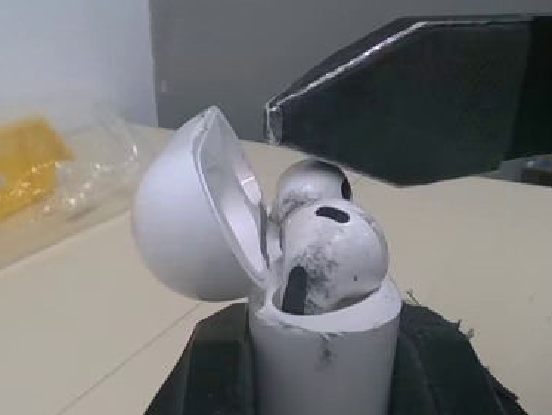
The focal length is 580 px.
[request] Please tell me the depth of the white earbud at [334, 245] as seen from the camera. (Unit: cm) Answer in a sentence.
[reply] Along the camera's viewing axis, the white earbud at [334, 245] is 7.2 cm out.
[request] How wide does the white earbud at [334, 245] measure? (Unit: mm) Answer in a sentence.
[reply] In reality, the white earbud at [334, 245] is 13 mm wide.
